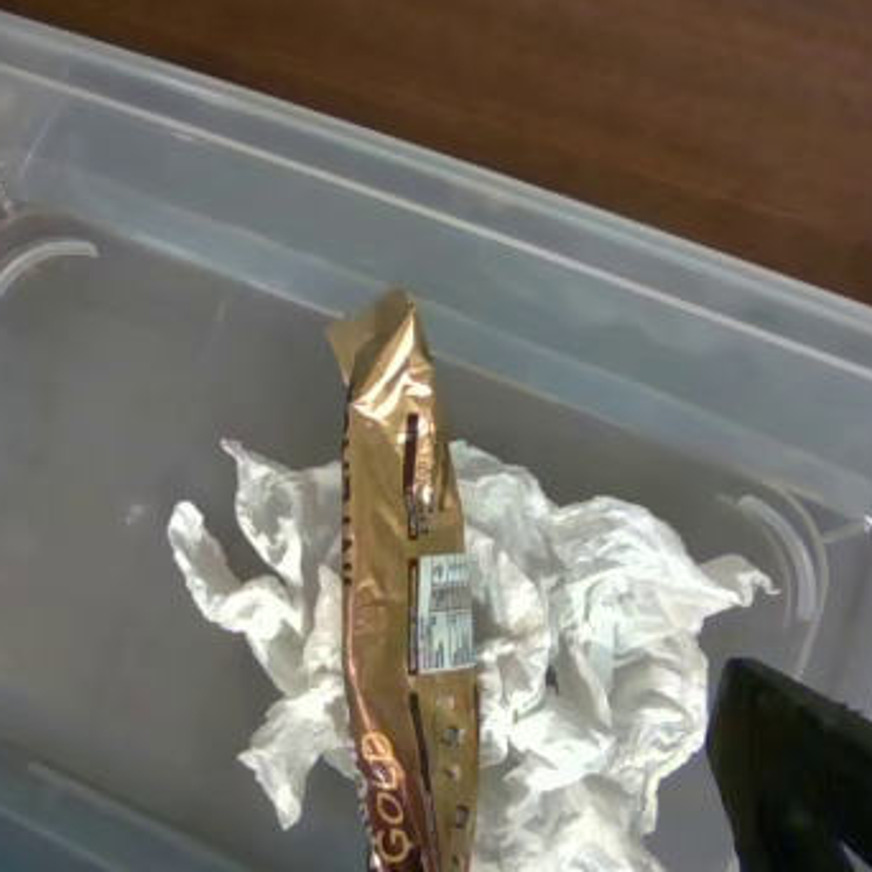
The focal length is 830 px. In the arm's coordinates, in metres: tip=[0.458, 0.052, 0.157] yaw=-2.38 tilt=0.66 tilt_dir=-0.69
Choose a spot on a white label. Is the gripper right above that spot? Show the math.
White label: pixel (447, 651)
Going straight down, the gripper lands at: (350, 641)
Error right in the image ~ 0.024 m
Error up in the image ~ -0.002 m
Image right, in the arm's axes = (cos(yaw), sin(yaw)) = (cos(-2.38), sin(-2.38)) = (-0.724, -0.690)
Image up, in the arm's axes = (-sin(yaw), cos(yaw)) = (0.690, -0.724)
Move = error right * image right + error up * image up = 0.024 * (-0.724, -0.690) + (-0.002) * (0.690, -0.724) = (-0.019, -0.015) m
Goal = tip + move = (0.458, 0.052) + (-0.019, -0.015) = (0.439, 0.037) m
Distance to move = sqrt((-0.019)**2 + (-0.015)**2) = 0.024 m
Lined up (within 0.02 m)? 0.024 >= 0.02, so no
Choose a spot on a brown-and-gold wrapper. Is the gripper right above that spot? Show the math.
Brown-and-gold wrapper: pixel (406, 582)
Going straight down, the gripper lands at: (350, 641)
Error right in the image ~ 0.014 m
Error up in the image ~ 0.015 m
Image right, in the arm's axes = (cos(yaw), sin(yaw)) = (cos(-2.38), sin(-2.38)) = (-0.724, -0.690)
Image up, in the arm's axes = (-sin(yaw), cos(yaw)) = (0.690, -0.724)
Move = error right * image right + error up * image up = 0.014 * (-0.724, -0.690) + 0.015 * (0.690, -0.724) = (0.000, -0.021) m
Goal = tip + move = (0.458, 0.052) + (0.000, -0.021) = (0.458, 0.031) m
Distance to move = sqrt(0.000**2 + (-0.021)**2) = 0.021 m
Lined up (within 0.02 m)? 0.021 >= 0.02, so no
